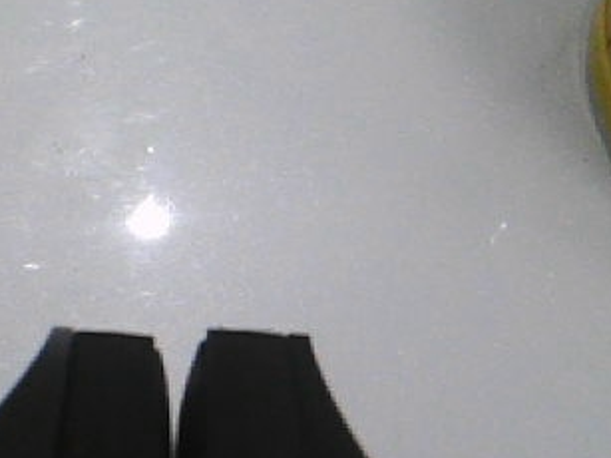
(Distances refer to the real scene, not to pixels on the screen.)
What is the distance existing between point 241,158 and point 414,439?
0.12m

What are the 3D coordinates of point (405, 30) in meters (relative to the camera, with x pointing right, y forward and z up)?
(0.040, 0.402, 0.081)

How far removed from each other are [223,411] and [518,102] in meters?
0.31

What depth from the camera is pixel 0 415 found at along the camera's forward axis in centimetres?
9.0

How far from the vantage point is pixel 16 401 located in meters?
0.09

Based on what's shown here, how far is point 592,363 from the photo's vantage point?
1.101 feet

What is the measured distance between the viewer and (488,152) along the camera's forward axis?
1.231 ft

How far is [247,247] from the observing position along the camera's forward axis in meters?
0.34

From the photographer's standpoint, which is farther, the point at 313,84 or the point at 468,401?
the point at 313,84

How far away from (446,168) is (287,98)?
6.5cm

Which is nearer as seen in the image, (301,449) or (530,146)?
(301,449)

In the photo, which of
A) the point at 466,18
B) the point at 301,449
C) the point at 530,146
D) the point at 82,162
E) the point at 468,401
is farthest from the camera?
the point at 466,18

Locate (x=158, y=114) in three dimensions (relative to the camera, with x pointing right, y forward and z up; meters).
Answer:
(-0.056, 0.367, 0.044)

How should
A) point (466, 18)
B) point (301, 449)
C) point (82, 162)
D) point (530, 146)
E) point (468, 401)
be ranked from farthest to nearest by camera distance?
point (466, 18)
point (530, 146)
point (82, 162)
point (468, 401)
point (301, 449)

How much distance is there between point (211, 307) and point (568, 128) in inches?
6.12

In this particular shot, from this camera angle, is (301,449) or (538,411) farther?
(538,411)

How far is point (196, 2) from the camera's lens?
1.304 ft

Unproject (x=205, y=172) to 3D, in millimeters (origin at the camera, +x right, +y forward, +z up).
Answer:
(-36, 356, 21)

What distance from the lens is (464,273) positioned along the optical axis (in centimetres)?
34.7

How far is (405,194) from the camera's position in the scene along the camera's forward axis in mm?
362

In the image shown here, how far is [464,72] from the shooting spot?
0.39 meters

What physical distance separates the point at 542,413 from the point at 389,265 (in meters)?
0.07

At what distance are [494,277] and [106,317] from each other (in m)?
0.13
